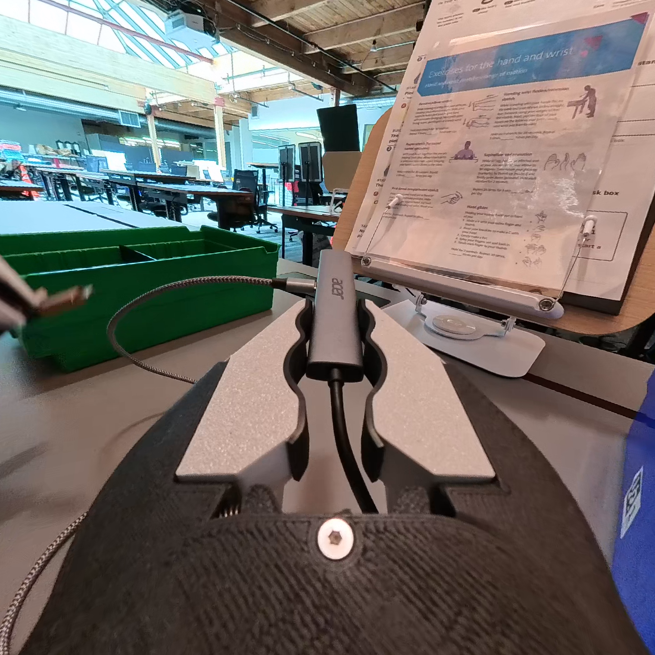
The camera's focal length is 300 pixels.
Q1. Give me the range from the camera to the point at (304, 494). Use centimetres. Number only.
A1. 20

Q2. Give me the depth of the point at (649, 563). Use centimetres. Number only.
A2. 11

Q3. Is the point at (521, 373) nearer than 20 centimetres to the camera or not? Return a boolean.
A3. false

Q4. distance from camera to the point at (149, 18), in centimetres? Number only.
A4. 494

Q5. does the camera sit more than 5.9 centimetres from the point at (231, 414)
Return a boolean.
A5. true

